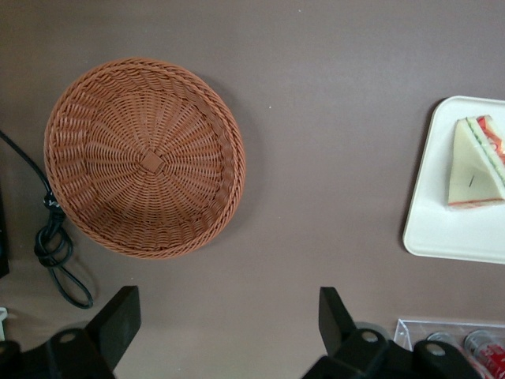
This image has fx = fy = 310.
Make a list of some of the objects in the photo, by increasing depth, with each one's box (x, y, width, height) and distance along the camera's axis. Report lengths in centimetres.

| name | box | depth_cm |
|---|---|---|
| sandwich | [448, 115, 57, 93] | 45.3 |
| round brown wicker basket | [45, 58, 200, 200] | 48.5 |
| black coiled cable | [0, 130, 93, 179] | 52.2 |
| white square plate | [403, 96, 102, 168] | 52.5 |
| red soda can | [464, 330, 41, 49] | 55.5 |
| clear plastic container | [394, 319, 111, 32] | 57.2 |

